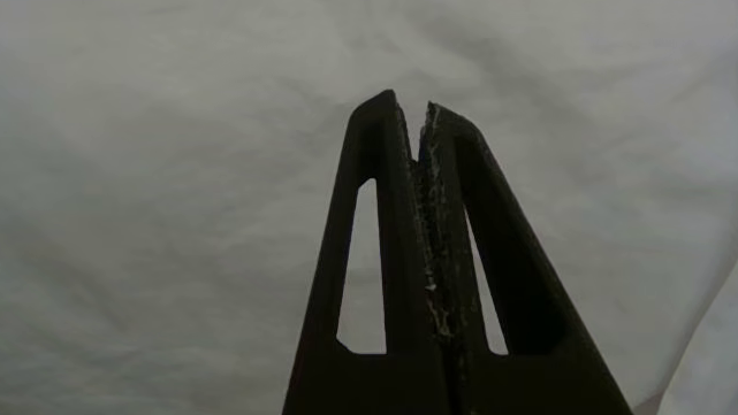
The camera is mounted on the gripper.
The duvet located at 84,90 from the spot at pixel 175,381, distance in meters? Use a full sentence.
Going straight from the duvet located at 84,90 to the spot at pixel 175,381 covers 0.147 m.
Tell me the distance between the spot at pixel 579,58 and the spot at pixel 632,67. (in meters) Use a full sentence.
The direct distance between the spot at pixel 579,58 and the spot at pixel 632,67 works out to 0.023 m.
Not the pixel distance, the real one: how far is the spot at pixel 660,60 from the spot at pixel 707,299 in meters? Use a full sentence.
From the spot at pixel 660,60 to the spot at pixel 707,299 it is 0.106 m.
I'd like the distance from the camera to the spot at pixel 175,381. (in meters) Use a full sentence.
The image puts the spot at pixel 175,381 at a depth of 0.366 m.
